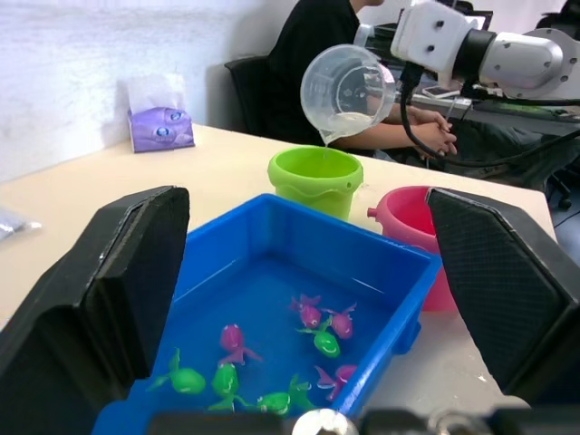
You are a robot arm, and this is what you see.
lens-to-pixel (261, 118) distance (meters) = 0.921
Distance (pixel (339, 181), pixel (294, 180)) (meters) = 0.047
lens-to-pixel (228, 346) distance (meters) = 0.270
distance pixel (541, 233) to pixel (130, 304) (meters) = 0.076
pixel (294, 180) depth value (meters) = 0.381
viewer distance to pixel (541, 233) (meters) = 0.066
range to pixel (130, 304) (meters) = 0.061
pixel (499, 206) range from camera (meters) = 0.074
